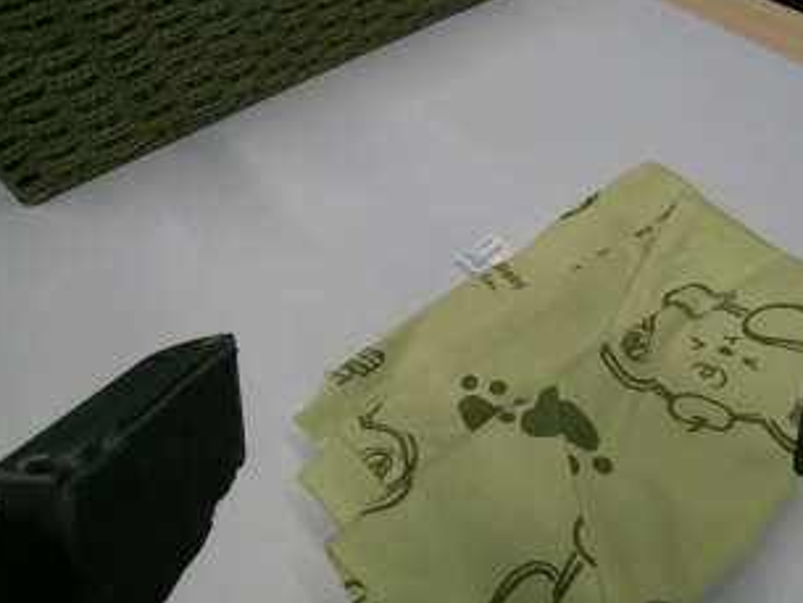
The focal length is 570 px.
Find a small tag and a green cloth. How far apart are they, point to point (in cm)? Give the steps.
Small tag: at (491, 251), depth: about 28.8 cm
Green cloth: at (548, 475), depth: about 18.8 cm
Offset in the image plane: about 8.5 cm
Depth offset = 28.8 - 18.8 = 10.0 cm
Straight-line distance = sqrt(offset in the image plane^2 + depth offset^2) = sqrt(8.5^2 + 10.0^2) = 13.1 cm
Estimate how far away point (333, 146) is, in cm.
34.4
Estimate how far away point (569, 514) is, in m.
0.178
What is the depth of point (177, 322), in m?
0.274
